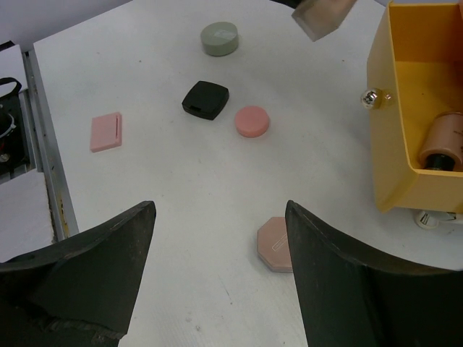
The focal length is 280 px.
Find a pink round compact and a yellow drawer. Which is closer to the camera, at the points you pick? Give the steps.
Pink round compact: at (251, 118), depth ≈ 45.9 cm
Yellow drawer: at (415, 59), depth ≈ 35.5 cm
Comparison: 35.5 < 45.9
Closer: yellow drawer
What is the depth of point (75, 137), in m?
0.517
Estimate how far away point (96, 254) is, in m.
0.086
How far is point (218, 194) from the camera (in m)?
0.418
